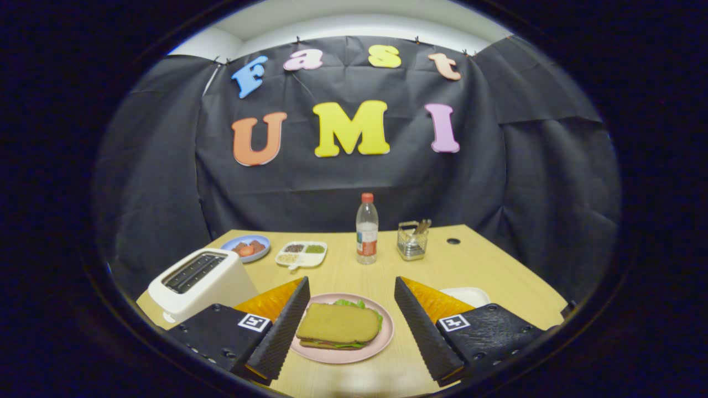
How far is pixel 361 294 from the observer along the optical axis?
36.9 centimetres

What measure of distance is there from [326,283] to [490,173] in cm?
100.8

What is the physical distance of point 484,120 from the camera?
0.711m

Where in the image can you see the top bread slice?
(339, 324)

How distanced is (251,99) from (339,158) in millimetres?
669

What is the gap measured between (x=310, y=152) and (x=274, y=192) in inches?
11.13

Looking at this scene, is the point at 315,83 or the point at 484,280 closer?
the point at 484,280

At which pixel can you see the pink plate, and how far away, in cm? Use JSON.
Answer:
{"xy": [387, 331], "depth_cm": 24.0}

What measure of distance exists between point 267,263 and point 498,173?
1208 mm

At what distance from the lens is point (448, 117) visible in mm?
750

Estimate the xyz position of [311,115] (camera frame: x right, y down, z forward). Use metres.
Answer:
(-0.230, -0.490, 0.745)

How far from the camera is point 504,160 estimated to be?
0.743m

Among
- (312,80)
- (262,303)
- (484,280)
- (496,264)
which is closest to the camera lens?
(262,303)

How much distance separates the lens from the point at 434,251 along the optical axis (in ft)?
1.830

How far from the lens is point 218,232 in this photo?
30.12 inches

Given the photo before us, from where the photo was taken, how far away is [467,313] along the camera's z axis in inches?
2.45

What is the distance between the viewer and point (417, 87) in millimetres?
720

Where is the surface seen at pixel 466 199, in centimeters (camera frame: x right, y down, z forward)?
(59.3, -2.4, 86.2)

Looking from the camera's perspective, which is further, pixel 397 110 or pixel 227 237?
pixel 397 110
